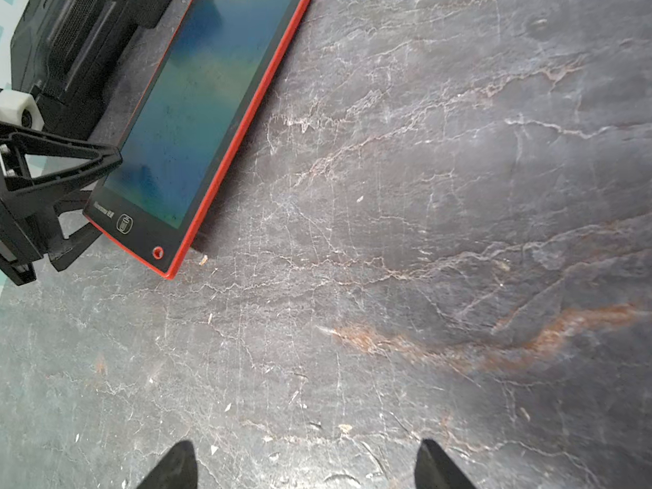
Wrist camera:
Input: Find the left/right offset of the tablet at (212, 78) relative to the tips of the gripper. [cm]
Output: left: 7.3 cm
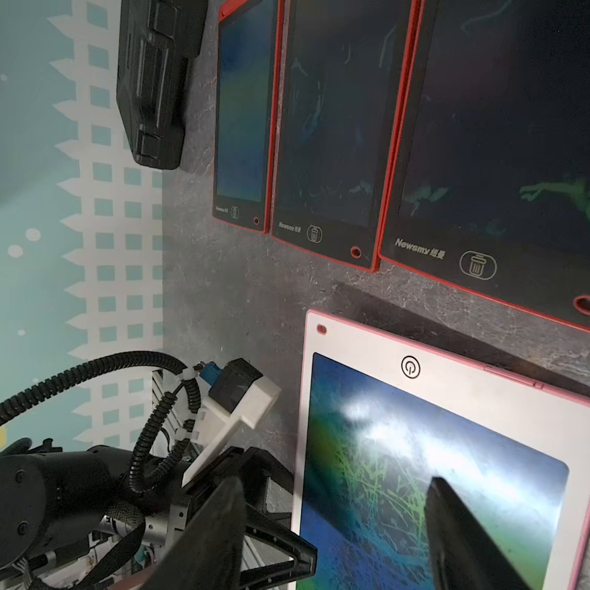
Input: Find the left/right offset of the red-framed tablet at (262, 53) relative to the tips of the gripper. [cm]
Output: left: 7.5 cm
